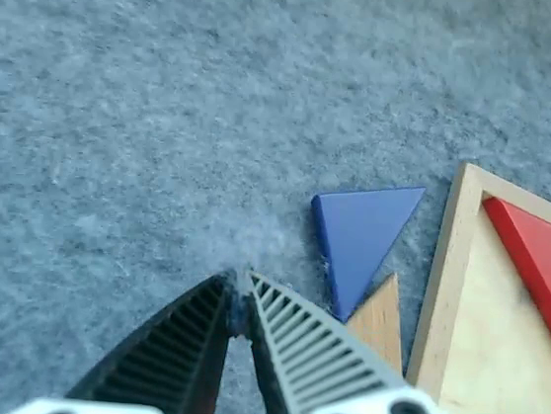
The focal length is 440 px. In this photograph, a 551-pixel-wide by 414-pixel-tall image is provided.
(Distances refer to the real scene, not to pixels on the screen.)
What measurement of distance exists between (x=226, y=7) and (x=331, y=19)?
4.8 centimetres

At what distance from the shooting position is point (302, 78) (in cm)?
19.0

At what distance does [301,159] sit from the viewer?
178 mm

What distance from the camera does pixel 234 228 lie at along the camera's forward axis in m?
0.163

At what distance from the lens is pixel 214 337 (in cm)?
10.4

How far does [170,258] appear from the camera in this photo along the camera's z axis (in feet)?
0.507

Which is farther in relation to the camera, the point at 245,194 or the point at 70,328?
the point at 245,194

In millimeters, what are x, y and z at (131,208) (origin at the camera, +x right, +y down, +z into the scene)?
(-51, 1, 157)

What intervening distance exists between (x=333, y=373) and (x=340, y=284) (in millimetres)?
72

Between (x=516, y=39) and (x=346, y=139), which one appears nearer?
(x=346, y=139)

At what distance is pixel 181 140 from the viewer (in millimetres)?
169

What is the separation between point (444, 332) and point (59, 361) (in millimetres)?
129

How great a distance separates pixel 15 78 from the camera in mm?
163

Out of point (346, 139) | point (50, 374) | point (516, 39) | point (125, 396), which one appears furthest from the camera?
point (516, 39)

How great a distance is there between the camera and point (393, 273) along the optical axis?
6.48 inches

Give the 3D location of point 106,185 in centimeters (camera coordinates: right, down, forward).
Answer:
(-6.0, -0.8, 15.7)

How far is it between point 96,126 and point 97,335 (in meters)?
0.074

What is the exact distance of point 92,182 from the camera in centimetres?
15.7

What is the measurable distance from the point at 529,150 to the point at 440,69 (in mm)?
54

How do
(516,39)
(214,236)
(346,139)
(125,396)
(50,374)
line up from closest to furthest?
(125,396) < (50,374) < (214,236) < (346,139) < (516,39)

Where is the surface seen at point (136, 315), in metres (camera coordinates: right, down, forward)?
(-0.046, 0.036, 0.146)

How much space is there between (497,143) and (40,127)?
188 mm

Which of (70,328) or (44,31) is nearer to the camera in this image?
(70,328)
